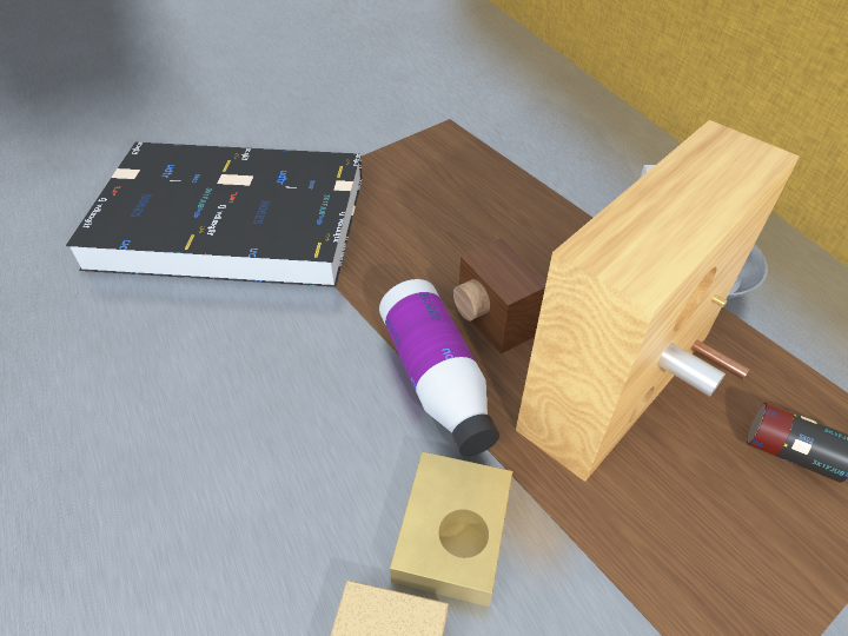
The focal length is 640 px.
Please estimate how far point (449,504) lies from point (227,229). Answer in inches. 12.6
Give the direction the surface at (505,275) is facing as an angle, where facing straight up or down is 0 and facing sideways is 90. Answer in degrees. 0
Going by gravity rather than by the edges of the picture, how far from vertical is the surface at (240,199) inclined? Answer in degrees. 90
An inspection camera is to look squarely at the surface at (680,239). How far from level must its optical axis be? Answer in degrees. 90
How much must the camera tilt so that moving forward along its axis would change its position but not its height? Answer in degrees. 48
